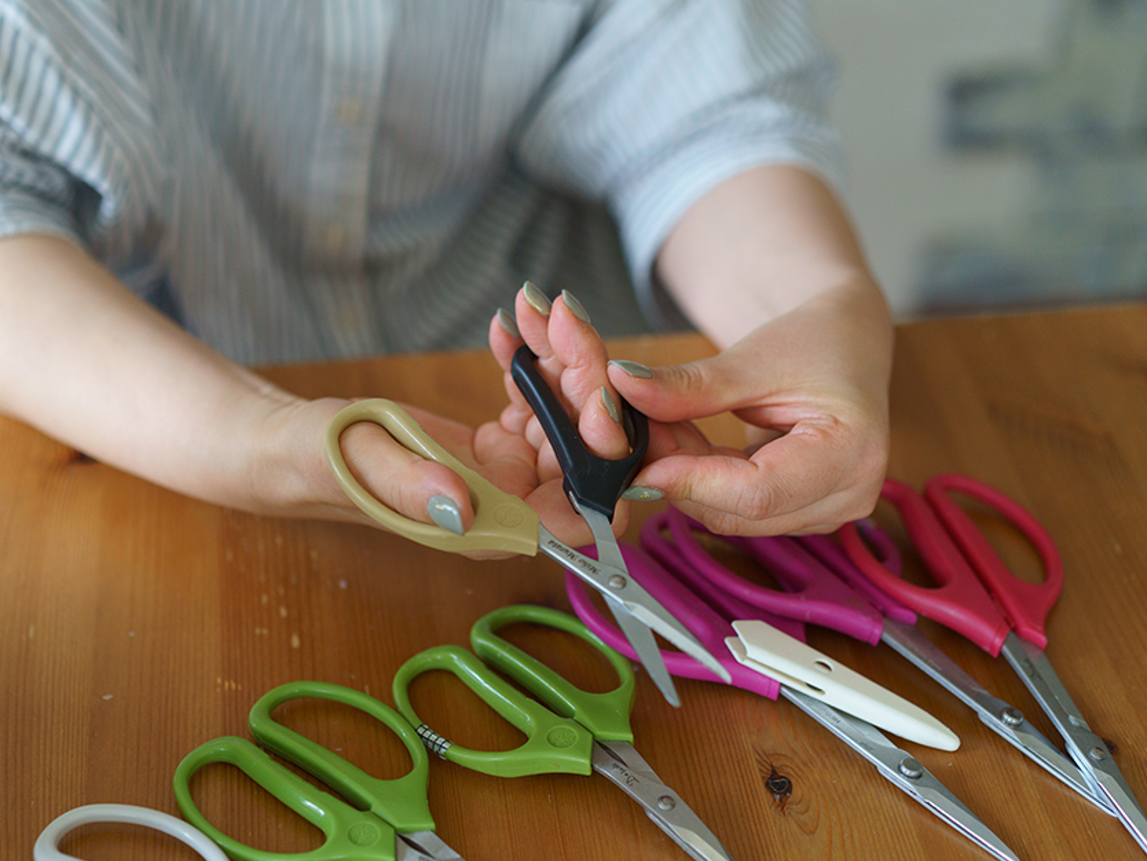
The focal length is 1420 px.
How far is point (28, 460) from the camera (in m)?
0.516
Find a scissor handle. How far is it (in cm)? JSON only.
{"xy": [788, 570], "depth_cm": 46.6}
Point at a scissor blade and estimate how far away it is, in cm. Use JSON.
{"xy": [905, 773], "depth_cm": 40.8}
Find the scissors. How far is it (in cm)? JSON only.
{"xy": [856, 618], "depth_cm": 44.3}
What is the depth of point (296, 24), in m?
0.588
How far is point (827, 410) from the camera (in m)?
0.456
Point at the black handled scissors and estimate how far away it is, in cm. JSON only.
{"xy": [597, 499], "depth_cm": 41.8}
